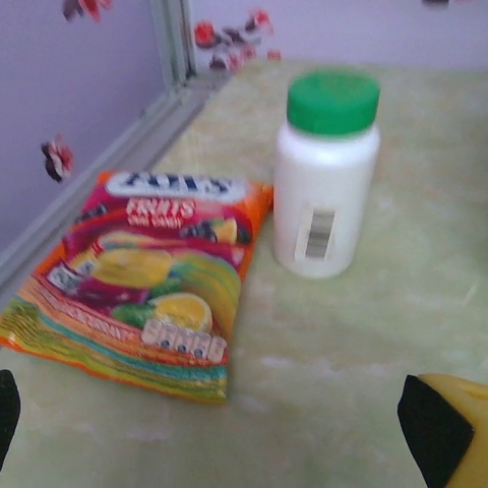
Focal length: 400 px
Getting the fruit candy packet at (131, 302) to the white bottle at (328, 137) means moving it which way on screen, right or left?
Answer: right
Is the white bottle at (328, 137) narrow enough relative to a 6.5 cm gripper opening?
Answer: yep
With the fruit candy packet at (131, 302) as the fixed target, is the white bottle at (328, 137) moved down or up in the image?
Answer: down
